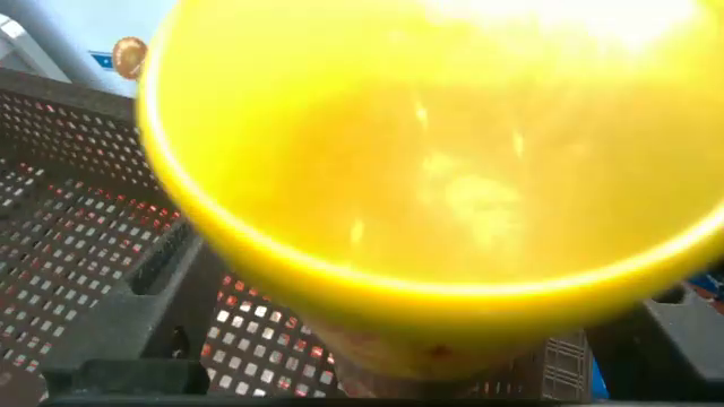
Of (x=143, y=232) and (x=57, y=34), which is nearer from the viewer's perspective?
(x=143, y=232)

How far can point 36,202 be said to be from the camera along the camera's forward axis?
29.7 cm

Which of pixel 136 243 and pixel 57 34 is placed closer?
pixel 136 243

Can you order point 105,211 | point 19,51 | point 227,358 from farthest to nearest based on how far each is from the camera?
point 19,51 → point 105,211 → point 227,358

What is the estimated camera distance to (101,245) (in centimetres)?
27.4

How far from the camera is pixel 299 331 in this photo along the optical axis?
23.5 centimetres

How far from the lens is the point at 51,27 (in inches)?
37.51

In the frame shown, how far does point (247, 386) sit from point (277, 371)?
19 millimetres

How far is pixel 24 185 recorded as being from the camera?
12.04 inches

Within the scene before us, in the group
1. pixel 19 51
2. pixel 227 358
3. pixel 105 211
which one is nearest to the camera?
pixel 227 358

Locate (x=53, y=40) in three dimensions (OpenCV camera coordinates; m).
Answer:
(-0.821, -0.458, 0.977)

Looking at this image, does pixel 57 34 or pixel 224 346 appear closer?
pixel 224 346

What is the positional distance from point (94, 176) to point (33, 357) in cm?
13.6

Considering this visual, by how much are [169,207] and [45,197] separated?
4.34 inches

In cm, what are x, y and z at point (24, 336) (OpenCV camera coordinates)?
(-22.4, 8.2, 24.4)

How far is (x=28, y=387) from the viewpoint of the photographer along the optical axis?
0.23 metres

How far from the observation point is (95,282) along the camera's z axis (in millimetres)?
262

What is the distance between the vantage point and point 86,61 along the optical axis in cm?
102.8

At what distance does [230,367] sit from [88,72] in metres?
1.19

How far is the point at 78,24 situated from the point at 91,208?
3.272ft

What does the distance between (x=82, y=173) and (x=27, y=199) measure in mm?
47

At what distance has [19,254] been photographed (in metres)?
0.27

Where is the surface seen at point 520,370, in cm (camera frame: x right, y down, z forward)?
(7.7, 7.7, 18.1)
